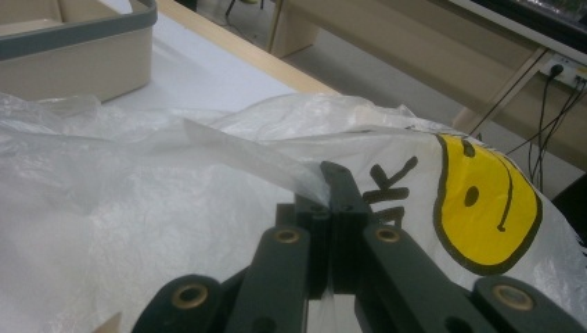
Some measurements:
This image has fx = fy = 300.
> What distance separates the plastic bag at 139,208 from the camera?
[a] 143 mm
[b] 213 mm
[b] 213 mm
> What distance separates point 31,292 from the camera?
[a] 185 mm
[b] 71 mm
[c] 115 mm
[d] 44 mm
[a] 185 mm
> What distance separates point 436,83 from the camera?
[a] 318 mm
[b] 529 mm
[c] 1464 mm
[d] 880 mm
[c] 1464 mm
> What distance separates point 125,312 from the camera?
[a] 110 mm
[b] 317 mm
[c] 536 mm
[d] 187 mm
[d] 187 mm
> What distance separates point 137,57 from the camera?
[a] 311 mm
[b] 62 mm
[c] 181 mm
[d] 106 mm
[a] 311 mm
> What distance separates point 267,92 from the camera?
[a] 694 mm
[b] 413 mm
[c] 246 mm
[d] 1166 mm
[b] 413 mm
